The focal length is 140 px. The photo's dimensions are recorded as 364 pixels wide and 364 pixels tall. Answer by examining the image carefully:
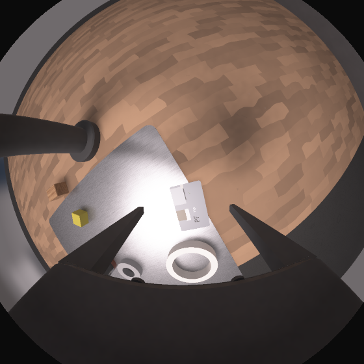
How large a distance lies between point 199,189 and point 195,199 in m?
0.018

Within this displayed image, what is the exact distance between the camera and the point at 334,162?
18.5 cm

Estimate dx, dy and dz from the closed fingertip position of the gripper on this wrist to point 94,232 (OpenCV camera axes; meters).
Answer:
(-0.220, 0.092, 0.117)

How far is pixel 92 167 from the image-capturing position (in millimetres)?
244

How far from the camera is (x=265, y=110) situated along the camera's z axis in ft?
0.641

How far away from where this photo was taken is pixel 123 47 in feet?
0.639

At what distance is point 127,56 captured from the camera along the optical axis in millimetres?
199

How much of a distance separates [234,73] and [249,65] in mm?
49

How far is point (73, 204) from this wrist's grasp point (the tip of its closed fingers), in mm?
304

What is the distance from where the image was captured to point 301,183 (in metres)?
0.207

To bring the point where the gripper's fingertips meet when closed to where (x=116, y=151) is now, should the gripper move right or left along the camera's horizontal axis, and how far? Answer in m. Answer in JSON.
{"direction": "left", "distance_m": 0.129}

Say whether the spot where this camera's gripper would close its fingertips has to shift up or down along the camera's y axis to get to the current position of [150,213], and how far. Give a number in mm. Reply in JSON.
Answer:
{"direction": "down", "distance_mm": 29}

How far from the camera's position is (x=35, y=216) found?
309 mm

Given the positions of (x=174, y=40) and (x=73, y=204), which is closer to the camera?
(x=174, y=40)

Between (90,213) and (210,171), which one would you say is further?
(90,213)

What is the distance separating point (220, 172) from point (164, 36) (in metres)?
0.346

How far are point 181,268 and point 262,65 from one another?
1.576 ft

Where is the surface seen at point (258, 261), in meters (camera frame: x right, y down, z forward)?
(0.807, 0.841, 1.102)

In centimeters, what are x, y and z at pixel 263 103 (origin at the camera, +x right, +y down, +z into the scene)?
(15.4, -14.8, 19.4)

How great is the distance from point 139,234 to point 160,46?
410 mm

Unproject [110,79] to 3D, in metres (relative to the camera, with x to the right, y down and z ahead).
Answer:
(-0.160, -0.229, 0.212)

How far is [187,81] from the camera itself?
7.95 inches

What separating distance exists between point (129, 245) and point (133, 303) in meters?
0.281

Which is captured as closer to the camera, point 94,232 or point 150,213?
point 150,213

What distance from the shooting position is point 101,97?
22.0 centimetres
